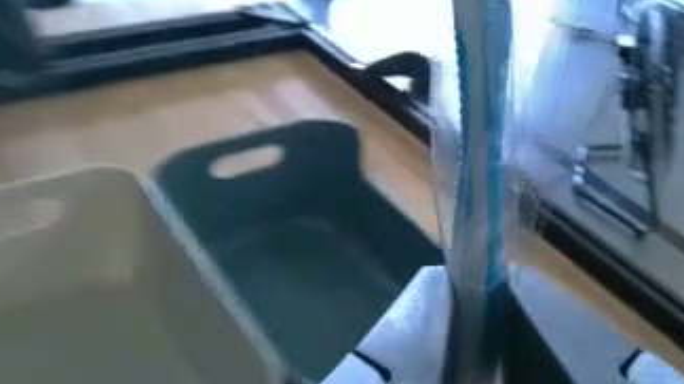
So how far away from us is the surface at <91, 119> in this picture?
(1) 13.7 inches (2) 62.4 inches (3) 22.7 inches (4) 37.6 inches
3

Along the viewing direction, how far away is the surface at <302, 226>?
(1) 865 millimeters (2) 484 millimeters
2

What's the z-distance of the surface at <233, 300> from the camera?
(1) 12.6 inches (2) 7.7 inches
1

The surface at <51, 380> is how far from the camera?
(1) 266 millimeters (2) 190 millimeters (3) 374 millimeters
3

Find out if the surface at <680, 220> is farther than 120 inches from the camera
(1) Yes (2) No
2

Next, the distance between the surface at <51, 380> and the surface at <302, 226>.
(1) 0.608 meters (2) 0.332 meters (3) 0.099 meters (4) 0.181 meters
4

